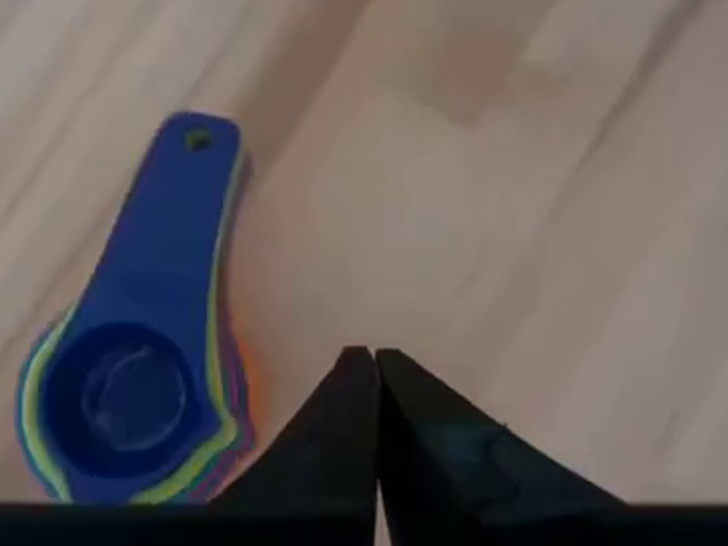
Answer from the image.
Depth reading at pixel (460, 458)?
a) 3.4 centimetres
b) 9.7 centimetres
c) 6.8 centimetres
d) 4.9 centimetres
c)

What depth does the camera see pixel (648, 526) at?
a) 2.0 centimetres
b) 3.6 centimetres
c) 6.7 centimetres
b)

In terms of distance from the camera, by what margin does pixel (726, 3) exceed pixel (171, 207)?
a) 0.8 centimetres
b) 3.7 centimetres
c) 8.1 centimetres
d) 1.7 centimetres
c)

